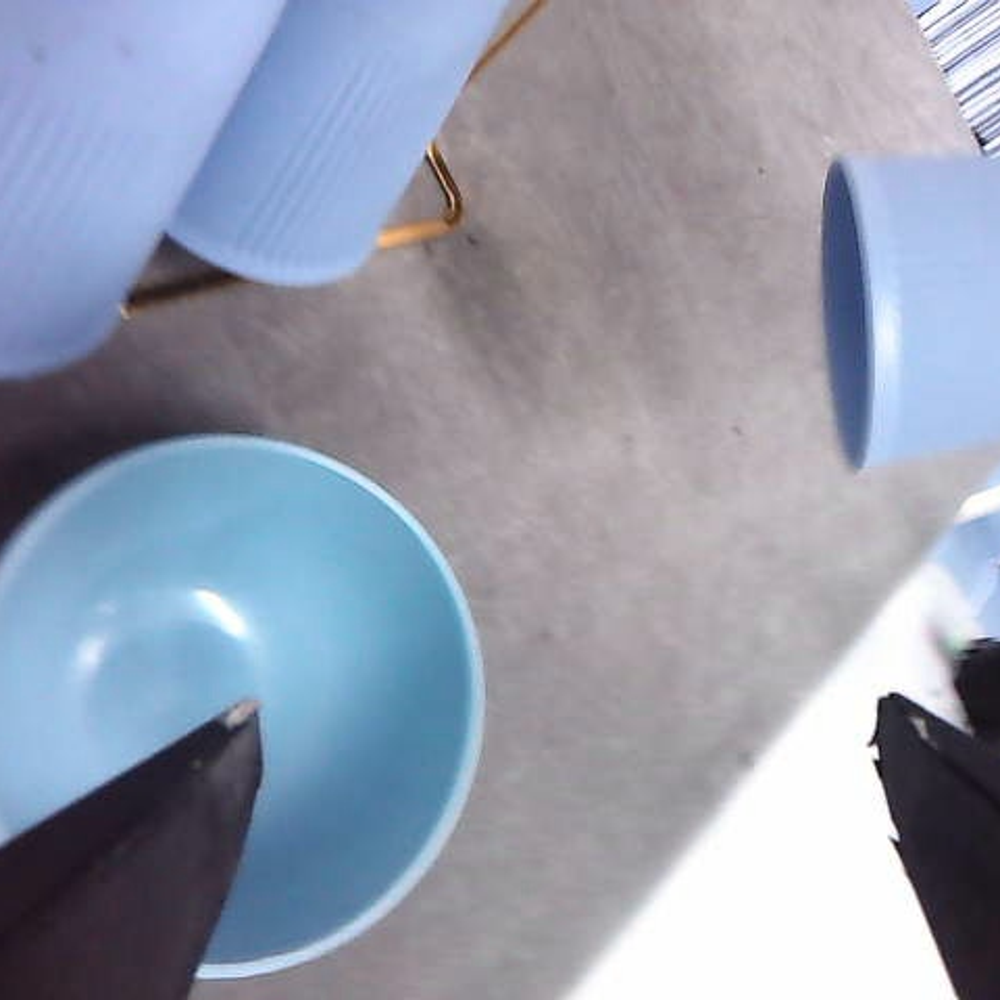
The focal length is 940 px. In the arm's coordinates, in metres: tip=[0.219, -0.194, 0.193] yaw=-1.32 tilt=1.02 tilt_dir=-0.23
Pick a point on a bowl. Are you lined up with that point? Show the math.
Bowl: pixel (201, 686)
Spot straight below the gripper: (167, 875)
Offset right in the image: about -0.004 m
Offset up in the image: about 0.045 m
Image right, in the arm's axes = (cos(yaw), sin(yaw)) = (cos(-1.32), sin(-1.32)) = (0.248, -0.969)
Image up, in the arm's axes = (-sin(yaw), cos(yaw)) = (0.969, 0.248)
Move = offset right * image right + offset up * image up = -0.004 * (0.248, -0.969) + 0.045 * (0.969, 0.248) = (0.043, 0.015) m
New position = tip + move = (0.219, -0.194) + (0.043, 0.015) = (0.262, -0.179) m
Distance to move = sqrt(0.043^2 + 0.015^2) = 0.046 m
Lined up (within 0.02 m)? 0.046 >= 0.02, so no
